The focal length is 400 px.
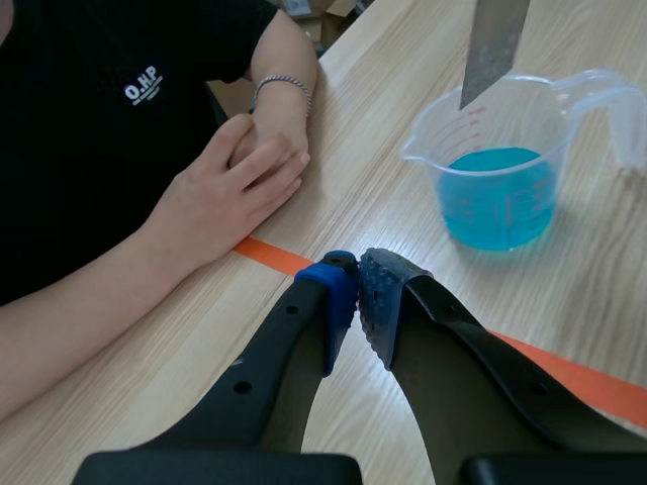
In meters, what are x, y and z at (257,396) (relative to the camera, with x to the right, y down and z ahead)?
(-0.011, 0.023, 0.063)

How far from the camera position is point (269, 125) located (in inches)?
15.12

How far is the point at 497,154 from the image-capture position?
29.5 centimetres

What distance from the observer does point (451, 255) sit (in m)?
0.291

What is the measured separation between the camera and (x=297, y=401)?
8.0 centimetres

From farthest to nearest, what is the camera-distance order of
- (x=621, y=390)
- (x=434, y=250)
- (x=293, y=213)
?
(x=293, y=213)
(x=434, y=250)
(x=621, y=390)

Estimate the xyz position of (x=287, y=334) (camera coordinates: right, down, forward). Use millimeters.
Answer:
(-8, 17, 79)

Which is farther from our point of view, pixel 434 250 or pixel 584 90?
pixel 434 250

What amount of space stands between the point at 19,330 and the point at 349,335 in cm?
28.2

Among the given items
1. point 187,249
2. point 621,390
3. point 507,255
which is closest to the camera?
point 621,390

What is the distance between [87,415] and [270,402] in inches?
13.40

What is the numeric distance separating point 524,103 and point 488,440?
0.253 meters

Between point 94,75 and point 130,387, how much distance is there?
339 millimetres

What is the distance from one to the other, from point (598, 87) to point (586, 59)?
182mm

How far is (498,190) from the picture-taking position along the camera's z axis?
225mm

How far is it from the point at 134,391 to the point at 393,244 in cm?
24.1

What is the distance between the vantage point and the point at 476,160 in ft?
0.983

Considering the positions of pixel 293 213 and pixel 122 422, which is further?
pixel 293 213

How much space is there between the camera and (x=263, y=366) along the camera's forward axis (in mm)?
70

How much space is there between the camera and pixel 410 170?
0.361 meters

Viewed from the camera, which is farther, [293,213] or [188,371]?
[293,213]

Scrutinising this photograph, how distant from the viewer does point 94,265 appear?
354mm

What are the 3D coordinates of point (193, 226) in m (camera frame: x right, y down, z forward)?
(-0.117, -0.021, 0.350)
